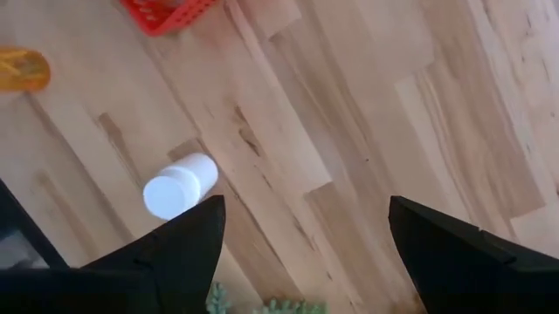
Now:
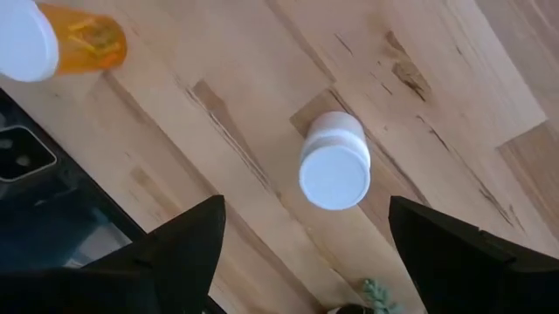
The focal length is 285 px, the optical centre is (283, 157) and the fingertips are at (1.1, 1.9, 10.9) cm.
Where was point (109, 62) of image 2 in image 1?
[31, 86]
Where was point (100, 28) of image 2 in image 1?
[28, 60]
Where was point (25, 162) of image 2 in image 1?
out of view
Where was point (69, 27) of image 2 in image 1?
[2, 56]
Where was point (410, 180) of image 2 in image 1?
[249, 210]
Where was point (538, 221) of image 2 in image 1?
[329, 248]
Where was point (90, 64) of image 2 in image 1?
[13, 85]
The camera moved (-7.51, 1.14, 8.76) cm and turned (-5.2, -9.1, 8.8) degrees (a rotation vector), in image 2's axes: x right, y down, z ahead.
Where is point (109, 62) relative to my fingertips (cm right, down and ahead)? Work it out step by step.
Same point in image 1: (31, 86)
Lens distortion: small
Without the rotation = (31, 86) rotated by (5.2, 9.1, -8.8) degrees = (90, 101)
Parallax in y = 101 - 62 = 39 px
Pixels from centre = 101 - 157 = -56 px
Depth = (focal length * move down - pixels from centre * move ahead) / parallax = (285 * 1.14 - (-56) * 8.76) / 39 = (324.9 - (-490.56)) / 39 = 815.46 / 39 = 20.9 cm
Right of the camera ≈ -12.9 cm
Down from the camera ≈ -7.1 cm
Offset = (right, down, depth) - fingertips = (-12.9, -7.1, 20.9) - (1.1, 1.9, 10.9) = (-14.0, -9.0, 10.0) cm
Between the fingers? no
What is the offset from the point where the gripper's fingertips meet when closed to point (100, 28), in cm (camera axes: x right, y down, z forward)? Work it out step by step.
Same point in image 1: (28, 60)
Lens distortion: small
Without the rotation = (28, 60) rotated by (5.2, 9.1, -8.8) degrees = (82, 78)
Parallax in y = 78 - 28 = 50 px
Pixels from centre = 78 - 157 = -79 px
Depth = (focal length * move down - pixels from centre * move ahead) / parallax = (285 * 1.14 - (-79) * 8.76) / 50 = (324.9 - (-692.04)) / 50 = 1016.94 / 50 = 20.3 cm
Right of the camera ≈ -13.3 cm
Down from the camera ≈ -9.4 cm
Offset = (right, down, depth) - fingertips = (-13.3, -9.4, 20.3) - (1.1, 1.9, 10.9) = (-14.4, -11.3, 9.4) cm
Between the fingers? no
